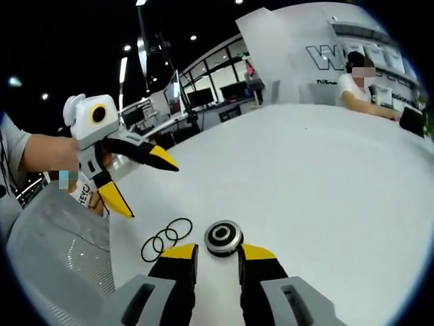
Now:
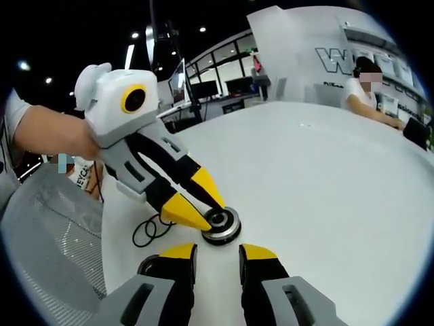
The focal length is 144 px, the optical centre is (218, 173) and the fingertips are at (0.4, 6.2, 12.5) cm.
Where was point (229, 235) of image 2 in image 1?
[232, 247]
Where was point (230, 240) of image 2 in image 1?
[232, 251]
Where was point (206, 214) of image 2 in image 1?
[209, 229]
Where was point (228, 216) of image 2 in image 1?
[231, 230]
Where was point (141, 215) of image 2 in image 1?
[148, 232]
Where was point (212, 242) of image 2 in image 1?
[216, 254]
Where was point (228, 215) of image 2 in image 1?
[230, 229]
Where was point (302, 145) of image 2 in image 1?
[299, 150]
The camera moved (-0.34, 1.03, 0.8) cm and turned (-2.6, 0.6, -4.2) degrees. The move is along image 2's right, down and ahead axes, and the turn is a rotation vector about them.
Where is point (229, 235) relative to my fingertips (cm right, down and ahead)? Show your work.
Same point in image 1: (232, 247)
Lens distortion: small
Without the rotation = (232, 247) rotated by (2.6, -0.6, 4.2) degrees = (225, 240)
Shift in y = 240 − 235 = 5 px, too small to triangulate
Depth ≈ 12.9 cm
Right of the camera ≈ 1.1 cm
Down from the camera ≈ 6.0 cm
Offset = (right, down, depth) − fingertips = (1.1, 6.0, 12.9) − (0.4, 6.2, 12.5) = (0.7, -0.2, 0.4) cm
If I closed now, would that point be between the fingertips? yes
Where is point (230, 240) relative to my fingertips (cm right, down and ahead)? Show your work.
Same point in image 1: (232, 251)
Lens distortion: too large to triangulate
Depth ≈ 13.3 cm
Right of the camera ≈ 1.2 cm
Down from the camera ≈ 6.7 cm
Offset = (right, down, depth) − fingertips = (1.2, 6.7, 13.3) − (0.4, 6.2, 12.5) = (0.8, 0.5, 0.8) cm
If I closed now, would that point be between the fingertips? maybe
